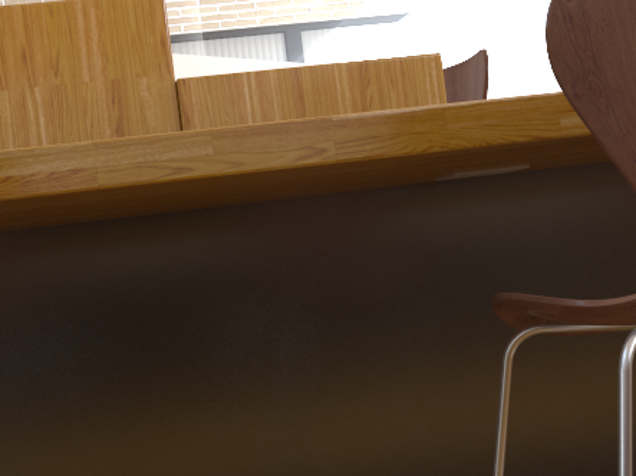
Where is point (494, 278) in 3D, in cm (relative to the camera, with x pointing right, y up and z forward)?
(29, -7, 211)

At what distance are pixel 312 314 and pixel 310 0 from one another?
201 inches

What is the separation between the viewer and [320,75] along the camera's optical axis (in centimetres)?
229

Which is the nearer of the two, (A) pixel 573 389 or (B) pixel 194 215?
(B) pixel 194 215

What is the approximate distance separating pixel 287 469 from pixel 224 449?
0.35ft

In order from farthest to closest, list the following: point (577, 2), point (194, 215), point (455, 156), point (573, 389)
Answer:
point (573, 389) > point (194, 215) > point (455, 156) > point (577, 2)

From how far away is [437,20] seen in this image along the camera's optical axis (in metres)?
7.11

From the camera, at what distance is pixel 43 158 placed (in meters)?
1.24

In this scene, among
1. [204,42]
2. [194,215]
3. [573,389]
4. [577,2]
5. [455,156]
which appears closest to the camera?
[577,2]

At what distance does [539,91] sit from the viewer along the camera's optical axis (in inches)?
274

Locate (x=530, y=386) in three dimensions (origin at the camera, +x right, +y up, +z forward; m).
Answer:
(0.35, -0.25, 2.12)

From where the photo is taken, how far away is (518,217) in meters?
2.12

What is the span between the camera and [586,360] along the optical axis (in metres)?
2.14

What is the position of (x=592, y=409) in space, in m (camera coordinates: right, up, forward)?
(0.45, -0.29, 2.14)

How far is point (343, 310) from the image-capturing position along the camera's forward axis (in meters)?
2.05

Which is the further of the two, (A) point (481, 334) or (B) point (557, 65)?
(A) point (481, 334)

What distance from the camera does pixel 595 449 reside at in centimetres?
214

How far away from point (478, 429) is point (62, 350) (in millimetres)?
689

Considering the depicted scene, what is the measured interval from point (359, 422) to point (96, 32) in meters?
0.81

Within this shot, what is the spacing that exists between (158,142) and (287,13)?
5.76 meters

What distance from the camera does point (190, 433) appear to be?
199cm

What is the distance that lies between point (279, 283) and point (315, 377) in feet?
0.54

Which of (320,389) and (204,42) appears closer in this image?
(320,389)
